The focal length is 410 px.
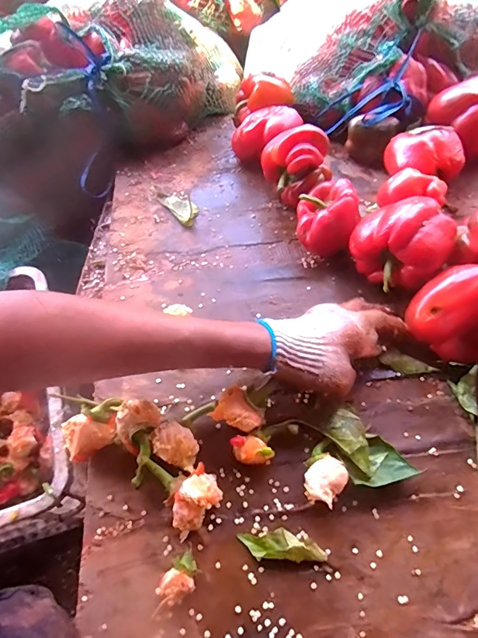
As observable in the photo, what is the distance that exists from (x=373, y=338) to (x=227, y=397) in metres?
0.161

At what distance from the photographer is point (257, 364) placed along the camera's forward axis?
0.367 meters

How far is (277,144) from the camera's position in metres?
0.522

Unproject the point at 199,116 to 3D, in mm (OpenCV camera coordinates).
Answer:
(-67, -342, 689)

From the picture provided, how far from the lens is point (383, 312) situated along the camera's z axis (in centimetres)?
43.8

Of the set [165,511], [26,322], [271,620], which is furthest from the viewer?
[165,511]

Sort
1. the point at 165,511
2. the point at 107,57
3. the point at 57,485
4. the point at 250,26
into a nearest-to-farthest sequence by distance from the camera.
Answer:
the point at 165,511
the point at 57,485
the point at 107,57
the point at 250,26

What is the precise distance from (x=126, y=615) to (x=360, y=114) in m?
0.670

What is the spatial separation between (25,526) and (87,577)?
0.235 m

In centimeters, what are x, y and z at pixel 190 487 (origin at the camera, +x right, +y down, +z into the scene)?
(-4.1, 14.3, 34.8)

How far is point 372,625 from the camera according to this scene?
333 mm

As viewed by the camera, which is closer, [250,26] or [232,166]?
[232,166]

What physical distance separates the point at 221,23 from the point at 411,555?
90.5 centimetres

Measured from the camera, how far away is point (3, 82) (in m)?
0.596

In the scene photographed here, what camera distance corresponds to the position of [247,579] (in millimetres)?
349

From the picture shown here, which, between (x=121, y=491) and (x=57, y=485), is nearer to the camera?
(x=121, y=491)

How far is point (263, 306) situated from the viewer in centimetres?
48.9

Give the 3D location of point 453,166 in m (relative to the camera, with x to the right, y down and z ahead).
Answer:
(0.287, -0.203, 0.546)

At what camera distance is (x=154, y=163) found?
63.4 cm

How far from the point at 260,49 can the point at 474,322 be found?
0.636 m

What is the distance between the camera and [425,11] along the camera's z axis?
596 mm

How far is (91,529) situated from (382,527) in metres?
0.263

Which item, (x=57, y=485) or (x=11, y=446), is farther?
(x=11, y=446)
